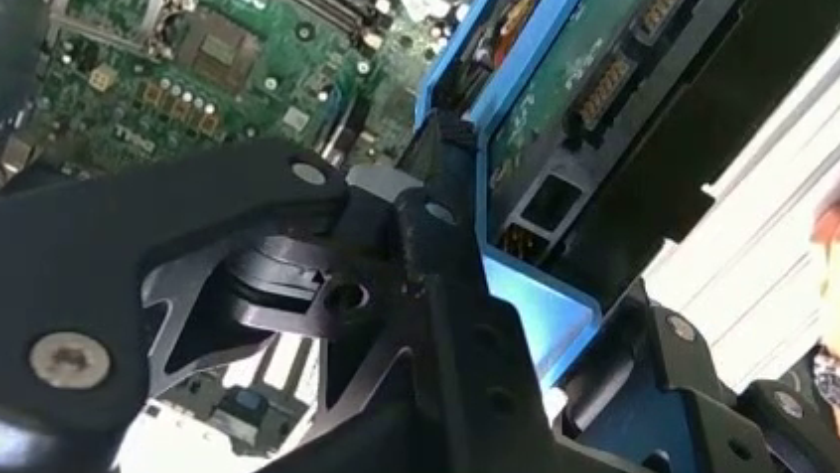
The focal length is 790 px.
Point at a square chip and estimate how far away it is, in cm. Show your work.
Position in the image: (221, 54)
Endpoints: (188, 36), (253, 69)
Apparent size = √((253 - 188)² + (69 - 36)²) = 73 px
Physical size ≈ 4.1 cm
Distance from the camera = focal length · physical size / apparent size = 790 · 4.1 / 73 = 44.4 cm
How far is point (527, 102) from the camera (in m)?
0.142
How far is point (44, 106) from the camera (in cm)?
48.4
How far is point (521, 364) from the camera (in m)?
0.087
